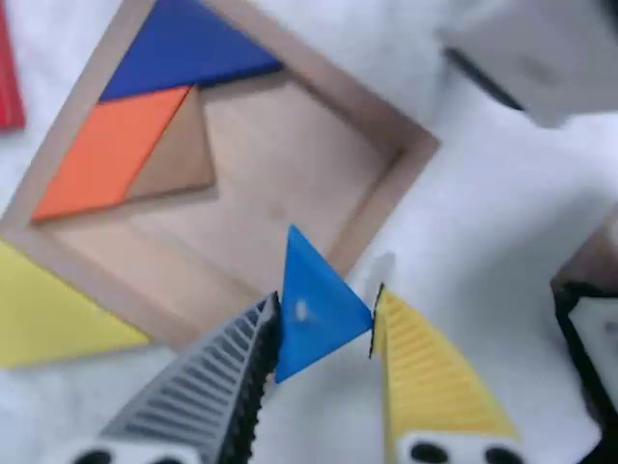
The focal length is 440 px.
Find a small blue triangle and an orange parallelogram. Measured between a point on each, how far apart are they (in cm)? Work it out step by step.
Small blue triangle: at (312, 289), depth: about 11.7 cm
Orange parallelogram: at (105, 149), depth: about 16.3 cm
Gap in the image plane: about 8.9 cm
Depth gap = 16.3 - 11.7 = 4.6 cm
Total distance = sqrt(gap in the image plane^2 + depth gap^2) = sqrt(8.9^2 + 4.6^2) = 10.0 cm
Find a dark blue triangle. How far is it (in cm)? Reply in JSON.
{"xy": [183, 48], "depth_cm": 15.6}
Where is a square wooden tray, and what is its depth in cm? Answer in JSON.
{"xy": [392, 184], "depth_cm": 16.1}
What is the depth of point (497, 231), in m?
0.168
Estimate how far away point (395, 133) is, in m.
0.159
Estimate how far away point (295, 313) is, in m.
0.116
